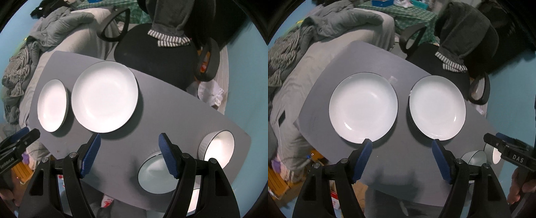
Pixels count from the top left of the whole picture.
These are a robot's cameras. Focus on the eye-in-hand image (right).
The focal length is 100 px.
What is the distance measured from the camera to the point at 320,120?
213 millimetres

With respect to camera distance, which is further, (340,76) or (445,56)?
(445,56)

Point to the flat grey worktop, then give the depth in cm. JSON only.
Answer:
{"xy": [402, 159], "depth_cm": 23.4}

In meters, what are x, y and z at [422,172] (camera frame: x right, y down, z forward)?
(0.056, 0.158, 0.236)

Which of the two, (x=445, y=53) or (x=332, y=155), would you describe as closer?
(x=332, y=155)

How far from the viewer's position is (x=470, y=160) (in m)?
0.21

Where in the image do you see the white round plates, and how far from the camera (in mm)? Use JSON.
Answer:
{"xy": [363, 107], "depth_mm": 235}

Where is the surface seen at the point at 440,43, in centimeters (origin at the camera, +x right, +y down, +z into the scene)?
(26.8, -48.0, 55.3)

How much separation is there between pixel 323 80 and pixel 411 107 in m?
0.27

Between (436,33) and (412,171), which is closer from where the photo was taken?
(412,171)

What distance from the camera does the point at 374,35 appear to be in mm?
632

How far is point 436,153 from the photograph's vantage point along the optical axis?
97 mm

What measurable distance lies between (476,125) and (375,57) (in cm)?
40.0

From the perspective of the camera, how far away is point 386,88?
9.29 inches

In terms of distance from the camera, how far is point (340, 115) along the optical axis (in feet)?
0.71

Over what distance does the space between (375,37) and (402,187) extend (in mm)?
945

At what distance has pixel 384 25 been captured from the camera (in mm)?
630

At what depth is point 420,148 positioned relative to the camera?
0.807 ft

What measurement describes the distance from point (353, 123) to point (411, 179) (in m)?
0.20
